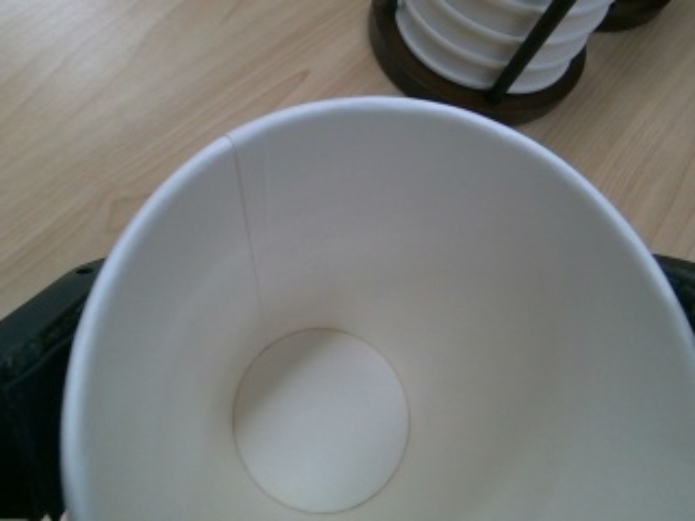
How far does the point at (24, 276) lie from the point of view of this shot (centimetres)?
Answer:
Roughly 16.4 centimeters.
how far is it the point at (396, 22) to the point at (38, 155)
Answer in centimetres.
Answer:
Around 16.2 centimeters, point to point.
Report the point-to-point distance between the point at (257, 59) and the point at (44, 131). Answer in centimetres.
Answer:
They're about 9.4 centimeters apart.
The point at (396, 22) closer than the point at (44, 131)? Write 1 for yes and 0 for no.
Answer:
0
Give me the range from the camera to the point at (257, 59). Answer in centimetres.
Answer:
Approximately 21.4 centimeters.
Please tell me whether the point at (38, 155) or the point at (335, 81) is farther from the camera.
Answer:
The point at (335, 81) is more distant.
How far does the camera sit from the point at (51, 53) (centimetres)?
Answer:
Looks like 19.8 centimeters.
